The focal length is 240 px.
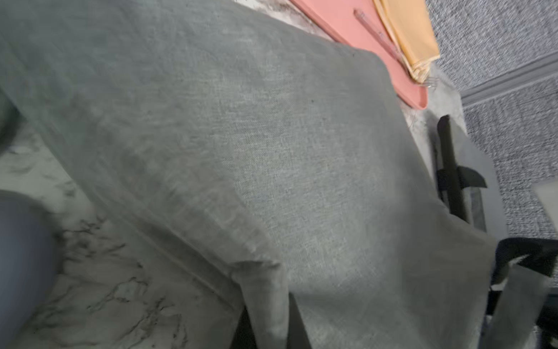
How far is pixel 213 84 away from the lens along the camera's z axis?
0.128 m

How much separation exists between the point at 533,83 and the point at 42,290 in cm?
97.9

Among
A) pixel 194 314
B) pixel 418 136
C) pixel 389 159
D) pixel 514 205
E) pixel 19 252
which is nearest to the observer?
pixel 19 252

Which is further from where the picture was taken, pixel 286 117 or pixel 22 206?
pixel 286 117

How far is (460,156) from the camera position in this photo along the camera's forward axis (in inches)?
17.29

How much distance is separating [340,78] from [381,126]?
2.51 inches

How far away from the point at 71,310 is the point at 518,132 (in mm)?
913

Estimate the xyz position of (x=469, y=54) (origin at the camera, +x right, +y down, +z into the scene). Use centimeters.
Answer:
(47.7, -28.6, 63.7)

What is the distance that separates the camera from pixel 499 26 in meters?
0.571

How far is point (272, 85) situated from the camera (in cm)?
15.8

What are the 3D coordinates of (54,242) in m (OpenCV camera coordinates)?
(-0.109, 0.031, 0.108)

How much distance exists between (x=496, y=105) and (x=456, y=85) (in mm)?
111

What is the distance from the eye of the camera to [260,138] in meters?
0.136

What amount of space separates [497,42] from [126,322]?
857 mm

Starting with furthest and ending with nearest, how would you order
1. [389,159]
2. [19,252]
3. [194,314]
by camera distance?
[389,159]
[194,314]
[19,252]

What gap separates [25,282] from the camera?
0.314 feet

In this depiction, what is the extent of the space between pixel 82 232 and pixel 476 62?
2.865 feet

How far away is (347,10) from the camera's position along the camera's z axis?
0.347 m

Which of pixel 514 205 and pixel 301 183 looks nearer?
pixel 301 183

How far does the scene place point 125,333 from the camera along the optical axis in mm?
125

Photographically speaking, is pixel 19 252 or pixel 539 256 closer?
pixel 19 252

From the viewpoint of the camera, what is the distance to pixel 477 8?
538 mm

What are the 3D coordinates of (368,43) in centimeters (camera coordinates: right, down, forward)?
(13.5, -18.7, 37.1)
